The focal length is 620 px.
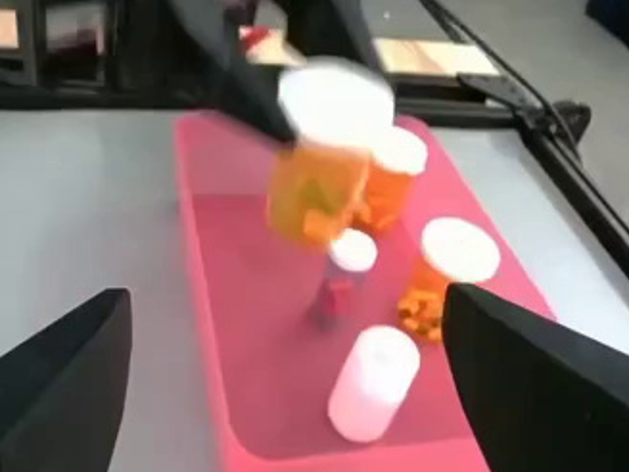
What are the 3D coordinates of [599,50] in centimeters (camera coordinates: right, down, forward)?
(127.4, -83.7, 292.7)

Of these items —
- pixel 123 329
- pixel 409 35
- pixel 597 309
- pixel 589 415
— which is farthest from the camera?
pixel 409 35

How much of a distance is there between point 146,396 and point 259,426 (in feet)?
0.20

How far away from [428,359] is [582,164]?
0.27m

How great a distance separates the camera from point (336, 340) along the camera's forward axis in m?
0.38

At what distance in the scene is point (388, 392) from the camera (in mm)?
305

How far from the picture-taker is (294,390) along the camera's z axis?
349 mm

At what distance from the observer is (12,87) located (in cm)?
47.5

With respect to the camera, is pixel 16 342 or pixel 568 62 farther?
pixel 568 62

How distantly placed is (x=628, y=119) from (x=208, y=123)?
2395mm

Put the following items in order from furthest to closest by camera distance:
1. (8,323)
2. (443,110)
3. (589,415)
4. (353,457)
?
(443,110) → (8,323) → (353,457) → (589,415)

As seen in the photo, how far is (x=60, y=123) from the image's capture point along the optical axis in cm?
48.0

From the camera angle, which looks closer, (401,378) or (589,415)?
(589,415)

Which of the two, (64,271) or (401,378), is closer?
(401,378)

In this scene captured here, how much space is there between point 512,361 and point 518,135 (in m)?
0.55

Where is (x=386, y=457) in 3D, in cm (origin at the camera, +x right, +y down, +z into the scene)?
(2.9, 9.3, 26.9)

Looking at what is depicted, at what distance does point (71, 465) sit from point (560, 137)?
0.58 m

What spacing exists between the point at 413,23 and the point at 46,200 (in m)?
2.52

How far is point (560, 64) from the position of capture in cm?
271.3

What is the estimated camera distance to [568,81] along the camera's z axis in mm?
2611

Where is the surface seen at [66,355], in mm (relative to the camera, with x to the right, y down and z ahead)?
(-32, 15, 77)

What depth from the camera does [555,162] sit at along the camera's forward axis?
0.56 meters

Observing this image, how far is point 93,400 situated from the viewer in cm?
8.4
